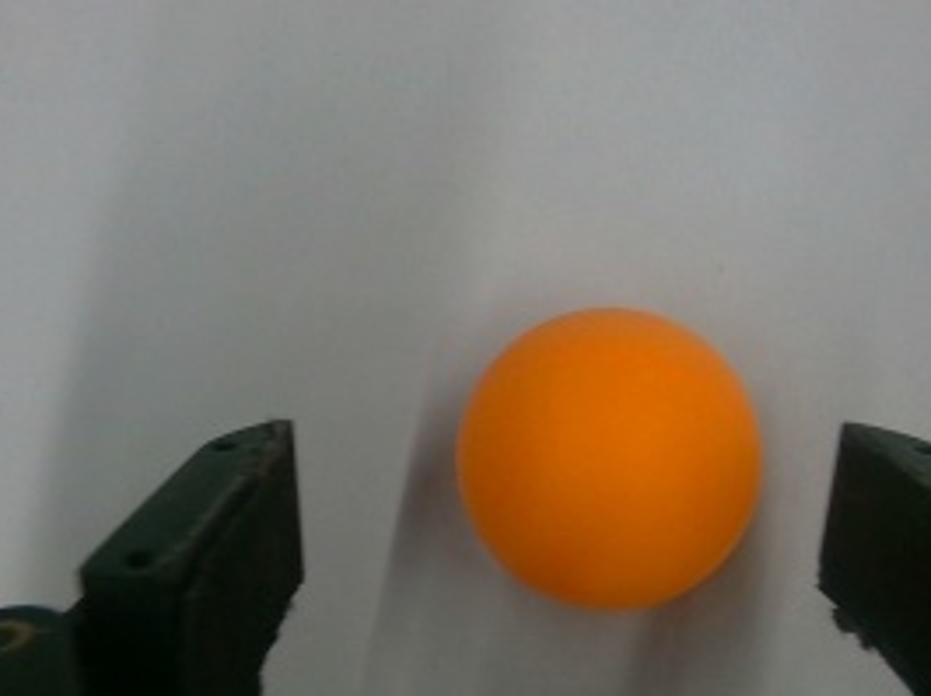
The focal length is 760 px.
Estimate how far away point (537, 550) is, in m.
0.10
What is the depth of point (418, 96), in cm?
13.9
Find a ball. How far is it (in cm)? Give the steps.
Location: (610, 459)
Opposite edges: (456, 459), (761, 459)
Size in pixels = 761 − 456 = 305 px
Physical size ≈ 4.0 cm
Depth = focal length × physical size ÷ size in pixels = 760 × 4.0 ÷ 305 = 10.0 cm
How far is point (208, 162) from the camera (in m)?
0.14
